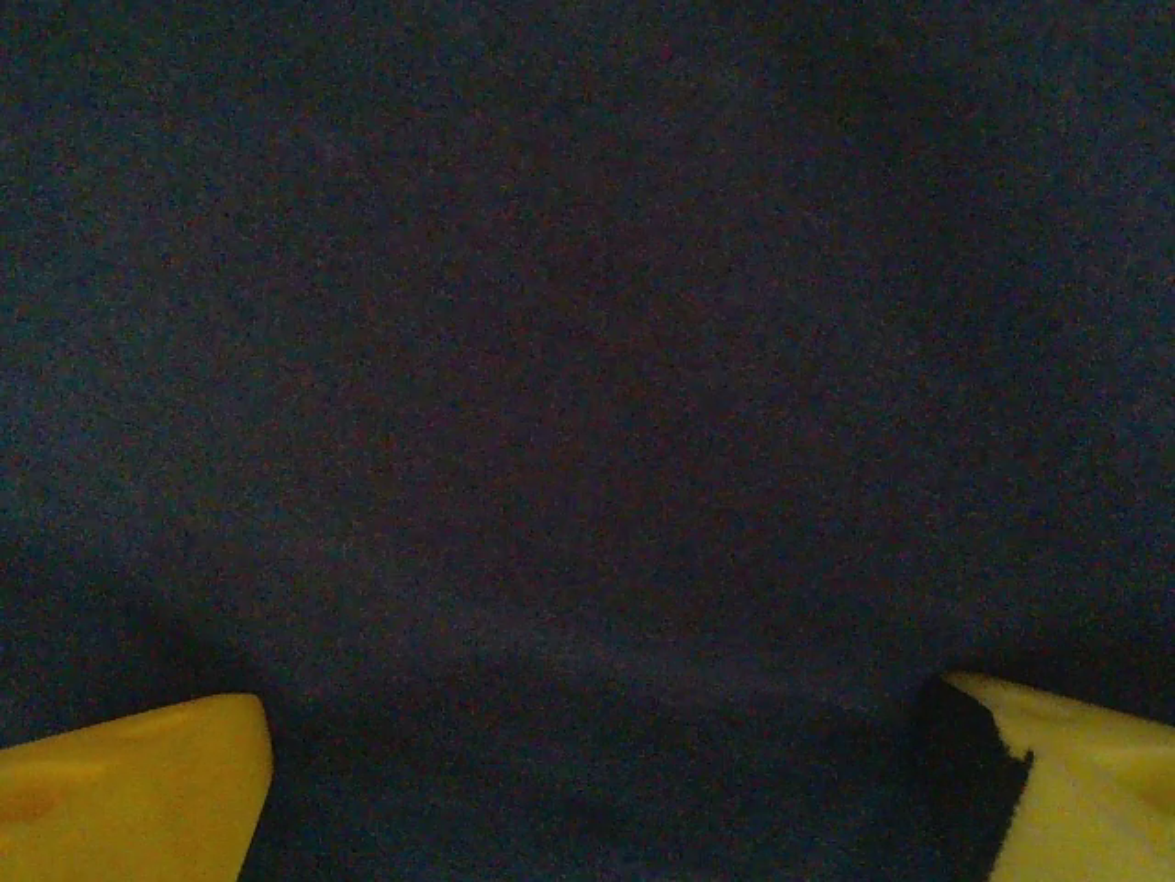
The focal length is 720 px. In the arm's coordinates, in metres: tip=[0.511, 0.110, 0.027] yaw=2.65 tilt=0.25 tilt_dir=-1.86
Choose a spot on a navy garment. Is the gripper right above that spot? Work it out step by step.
Navy garment: pixel (588, 368)
Going straight down, the gripper lands at: (589, 697)
Gap right in the image ≈ 0.000 m
Gap up in the image ≈ 0.044 m
Image right, in the arm's axes = (cos(yaw), sin(yaw)) = (cos(2.65), sin(2.65)) = (-0.882, 0.472)
Image up, in the arm's axes = (-sin(yaw), cos(yaw)) = (-0.472, -0.882)
Move = gap right × image right + gap up × image up = 0.000 × (-0.882, 0.472) + 0.044 × (-0.472, -0.882) = (-0.021, -0.039) m
Target = tip + move = (0.511, 0.110) + (-0.021, -0.039) = (0.490, 0.071) m
Distance to move = √((-0.021)² + (-0.039)²) = 0.044 m
Lined up (within 0.02 m)? 0.044 ≥ 0.02, so no
